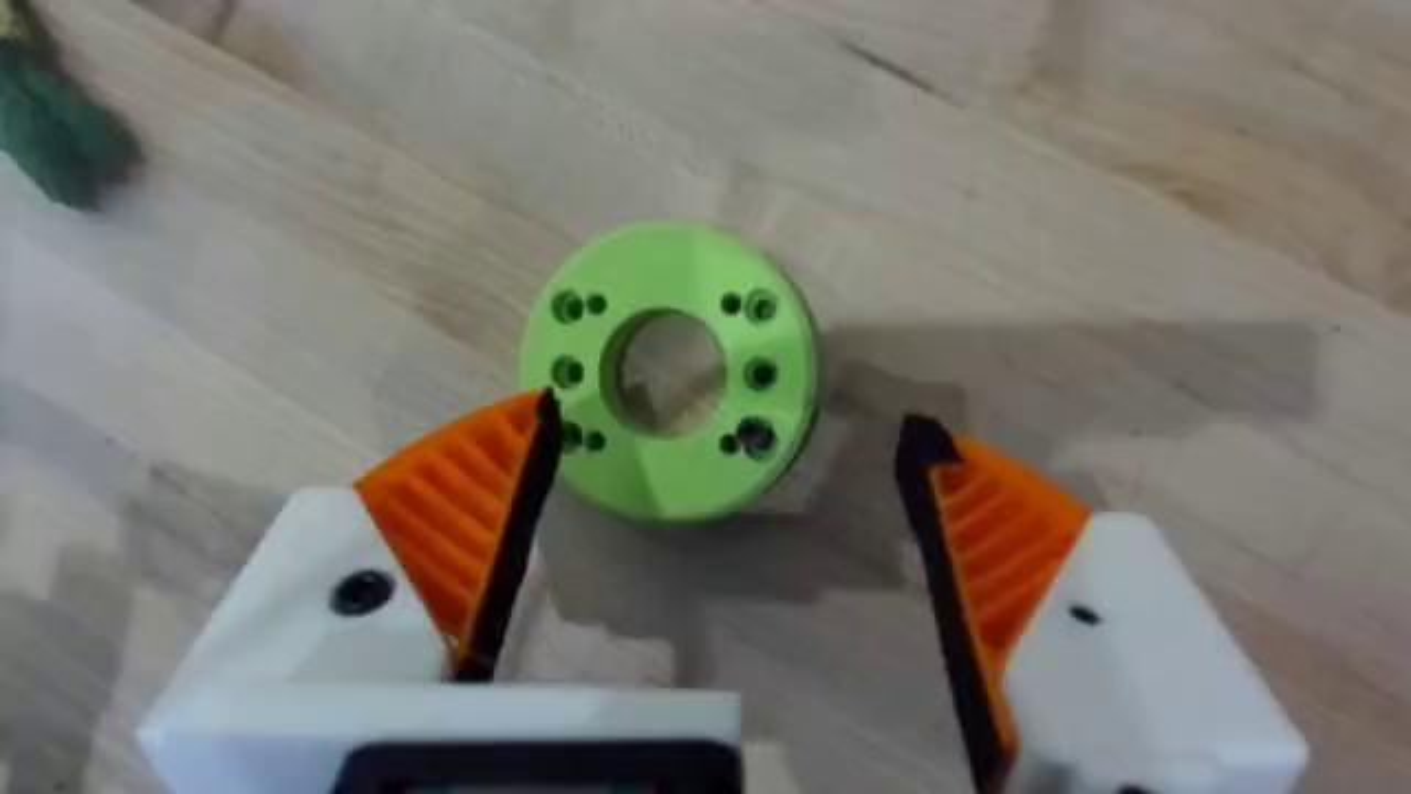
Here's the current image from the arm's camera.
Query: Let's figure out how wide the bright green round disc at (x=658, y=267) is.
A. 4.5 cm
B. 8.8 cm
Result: B
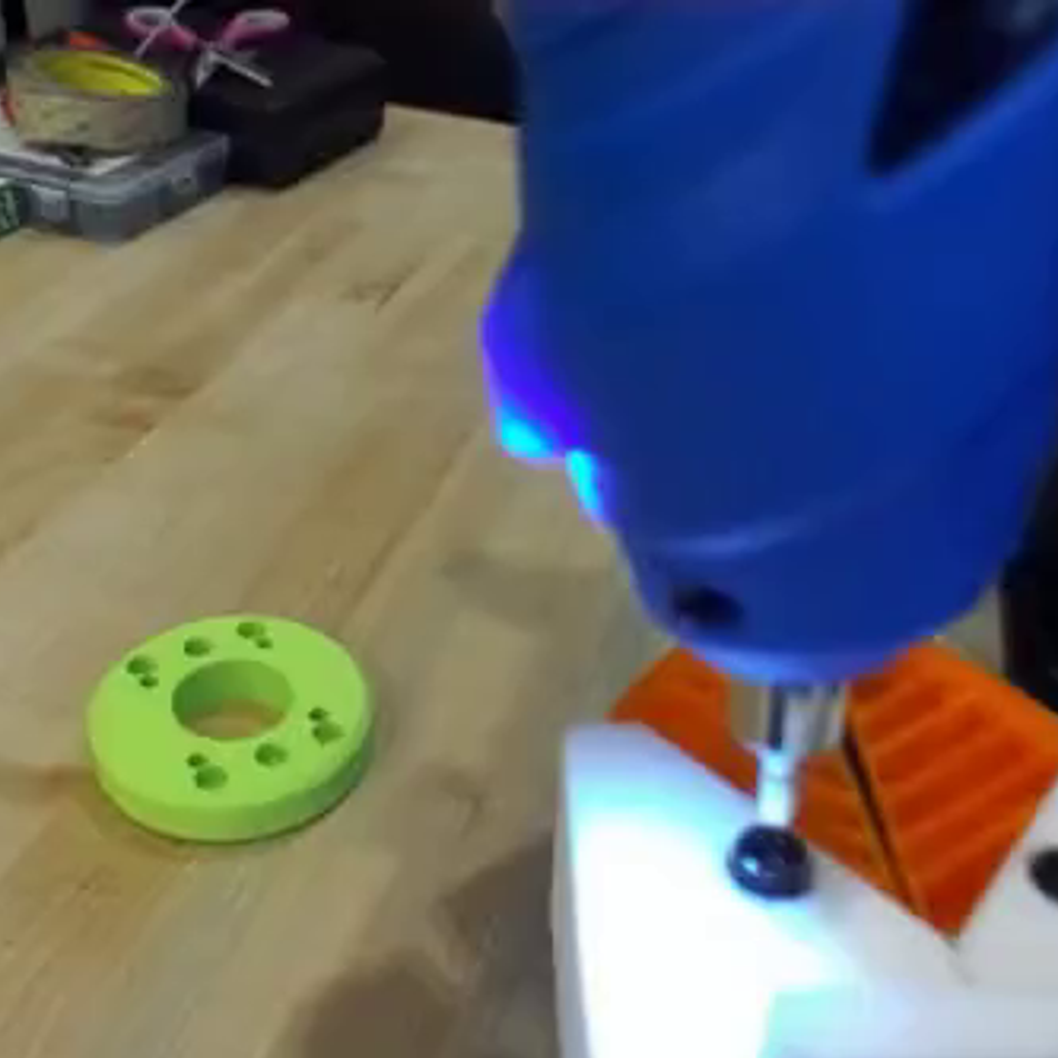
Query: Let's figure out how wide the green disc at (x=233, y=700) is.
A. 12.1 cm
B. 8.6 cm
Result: B
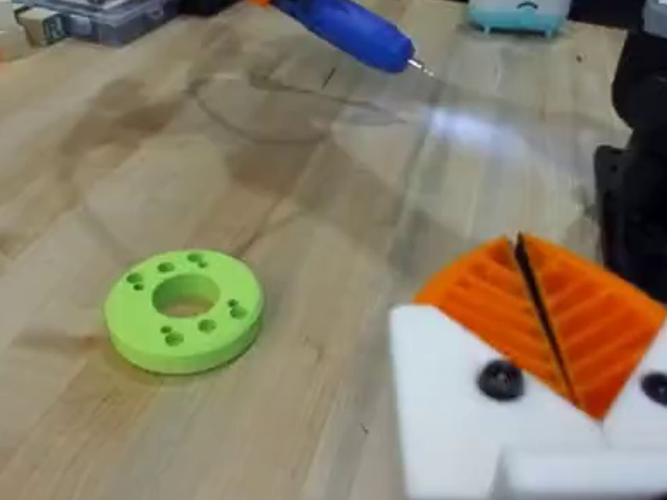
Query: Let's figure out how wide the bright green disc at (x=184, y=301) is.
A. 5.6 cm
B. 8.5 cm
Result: B
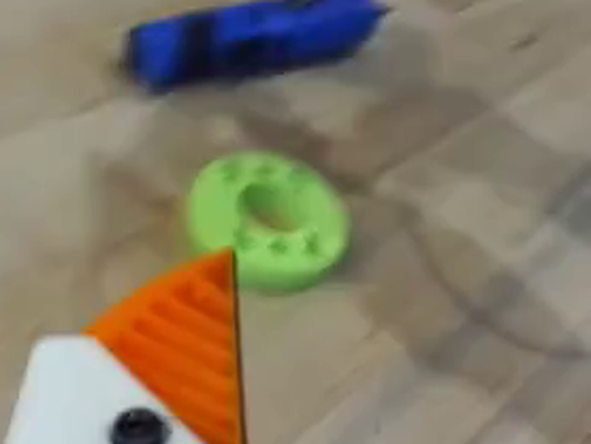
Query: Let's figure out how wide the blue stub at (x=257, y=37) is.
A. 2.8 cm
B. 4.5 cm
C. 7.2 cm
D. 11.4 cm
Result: B
